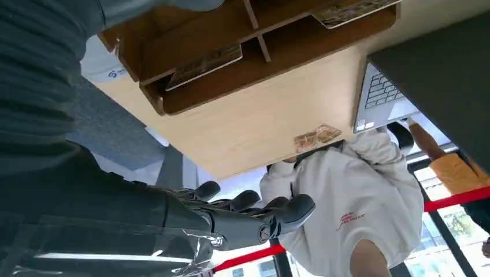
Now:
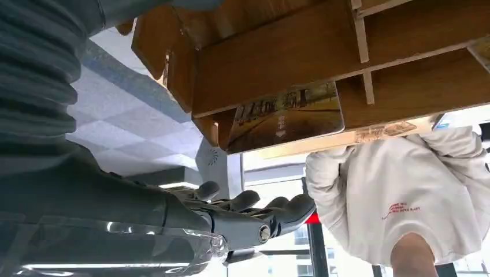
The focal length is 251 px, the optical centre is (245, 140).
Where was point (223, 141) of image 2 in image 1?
[166, 107]
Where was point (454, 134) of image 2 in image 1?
[378, 144]
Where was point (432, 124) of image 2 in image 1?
[353, 129]
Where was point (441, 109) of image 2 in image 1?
[311, 59]
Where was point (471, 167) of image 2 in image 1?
[396, 171]
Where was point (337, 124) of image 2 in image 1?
[237, 58]
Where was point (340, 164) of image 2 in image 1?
[291, 184]
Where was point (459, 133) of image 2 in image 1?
[381, 142]
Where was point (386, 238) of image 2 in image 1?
[343, 249]
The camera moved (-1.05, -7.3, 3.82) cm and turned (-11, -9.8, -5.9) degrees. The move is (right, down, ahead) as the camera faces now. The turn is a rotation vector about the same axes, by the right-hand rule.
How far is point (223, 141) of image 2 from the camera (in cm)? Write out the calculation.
In image 1: (166, 107)
Lens distortion: small
Without the rotation = (166, 107) rotated by (11, 9.8, 5.9) degrees = (215, 52)
Parallax in y = 52 - 141 = -89 px
Pixels from centre = 52 - 140 = -88 px
Depth = (focal length * move down - pixels from centre * move ahead) / parallax = (251 * (-7.3) - (-88) * 3.82) / (-89) = (-1832.3 - (-336.16)) / (-89) = -1496.14 / (-89) = 16.8 cm
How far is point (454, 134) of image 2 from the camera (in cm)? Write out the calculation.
In image 1: (378, 144)
Lens distortion: small
Without the rotation = (378, 144) rotated by (11, 9.8, 5.9) degrees = (442, 111)
Parallax in y = 111 - 134 = -23 px
Pixels from centre = 111 - 140 = -29 px
Depth = (focal length * move down - pixels from centre * move ahead) / parallax = (251 * (-7.3) - (-29) * 3.82) / (-23) = (-1832.3 - (-110.78)) / (-23) = -1721.52 / (-23) = 74.8 cm
